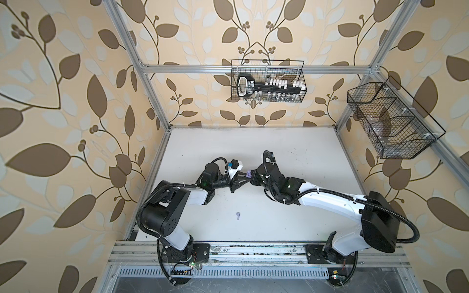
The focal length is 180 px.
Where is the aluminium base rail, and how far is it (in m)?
(378, 254), 0.764 m
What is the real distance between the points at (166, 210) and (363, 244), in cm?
55.8
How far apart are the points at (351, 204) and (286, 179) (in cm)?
22.0
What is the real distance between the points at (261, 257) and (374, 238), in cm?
45.9
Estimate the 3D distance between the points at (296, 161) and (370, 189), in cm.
40.9
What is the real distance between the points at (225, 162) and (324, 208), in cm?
41.2
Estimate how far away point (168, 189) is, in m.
0.537
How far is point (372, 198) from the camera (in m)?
0.450
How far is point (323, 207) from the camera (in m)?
0.520
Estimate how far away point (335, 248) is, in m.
0.627
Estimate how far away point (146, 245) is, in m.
0.788
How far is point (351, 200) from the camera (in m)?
0.468
